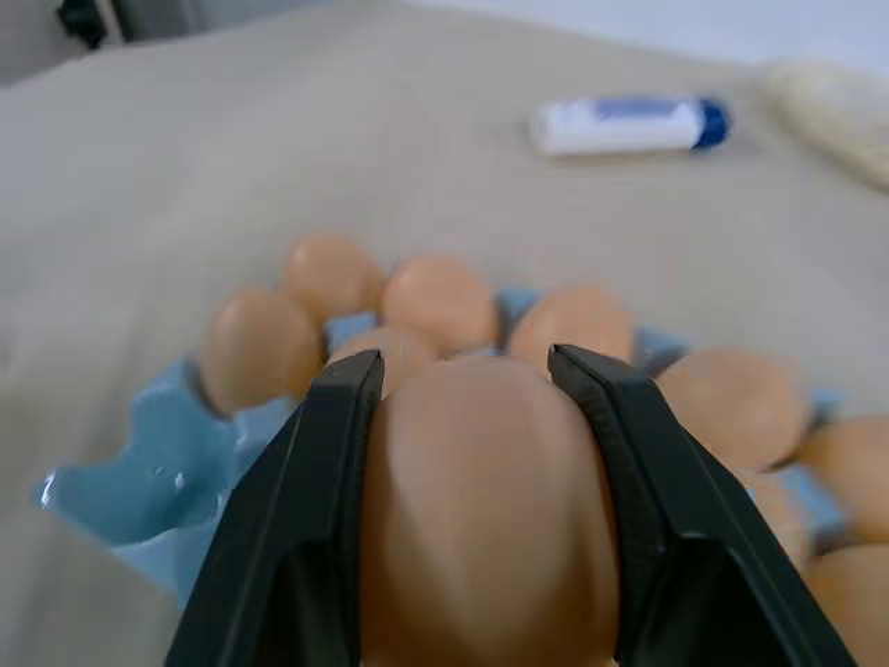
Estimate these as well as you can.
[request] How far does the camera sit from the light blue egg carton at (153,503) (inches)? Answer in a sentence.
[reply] Seen from the camera, the light blue egg carton at (153,503) lies at a depth of 6.8 inches.
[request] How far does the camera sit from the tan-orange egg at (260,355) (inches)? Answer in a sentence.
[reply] Seen from the camera, the tan-orange egg at (260,355) lies at a depth of 7.4 inches.
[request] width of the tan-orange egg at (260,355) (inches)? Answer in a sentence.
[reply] The real width of the tan-orange egg at (260,355) is roughly 1.6 inches.
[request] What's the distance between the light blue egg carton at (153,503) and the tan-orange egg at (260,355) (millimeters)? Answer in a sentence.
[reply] Between the light blue egg carton at (153,503) and the tan-orange egg at (260,355), the distance is 57 millimeters.
